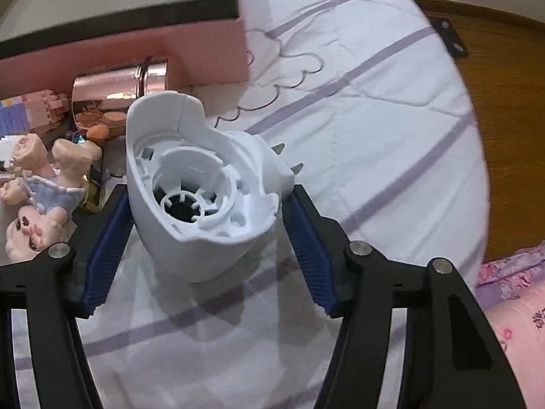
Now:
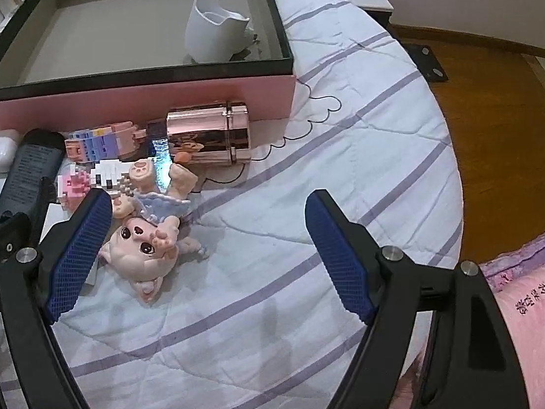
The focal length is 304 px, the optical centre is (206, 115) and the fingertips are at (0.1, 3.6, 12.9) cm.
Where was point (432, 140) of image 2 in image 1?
[449, 116]
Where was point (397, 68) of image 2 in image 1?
[404, 22]
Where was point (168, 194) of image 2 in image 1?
[54, 179]
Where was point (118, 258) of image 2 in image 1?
[9, 252]
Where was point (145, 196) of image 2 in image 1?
[30, 180]
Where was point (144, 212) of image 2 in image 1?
[32, 200]
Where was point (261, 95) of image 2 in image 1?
[200, 50]
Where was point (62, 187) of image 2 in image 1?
out of view
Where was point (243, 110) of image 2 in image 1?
[162, 71]
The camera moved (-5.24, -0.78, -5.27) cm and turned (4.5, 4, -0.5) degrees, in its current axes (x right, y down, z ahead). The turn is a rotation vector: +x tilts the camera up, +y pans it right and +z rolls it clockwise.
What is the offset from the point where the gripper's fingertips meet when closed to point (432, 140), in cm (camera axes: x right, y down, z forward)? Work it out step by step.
Match in image 1: (449, 116)
Lens distortion: too large to triangulate
Estimated depth ≈ 20.0 cm
Right of the camera ≈ 18.7 cm
Down from the camera ≈ 2.1 cm
Offset = (right, down, depth) - fingertips = (18.7, 2.1, 20.0) - (0.1, 3.6, 12.9) = (18.6, -1.5, 7.1) cm
Is that point where the fingertips would close? no
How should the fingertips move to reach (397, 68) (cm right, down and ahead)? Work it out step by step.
Match in image 1: (404, 22)
Lens distortion: too large to triangulate
Estimated depth ≈ 25.2 cm
Right of the camera ≈ 18.7 cm
Down from the camera ≈ -4.5 cm
Offset = (right, down, depth) - fingertips = (18.7, -4.5, 25.2) - (0.1, 3.6, 12.9) = (18.6, -8.1, 12.3) cm
Is that point where the fingertips would close? no
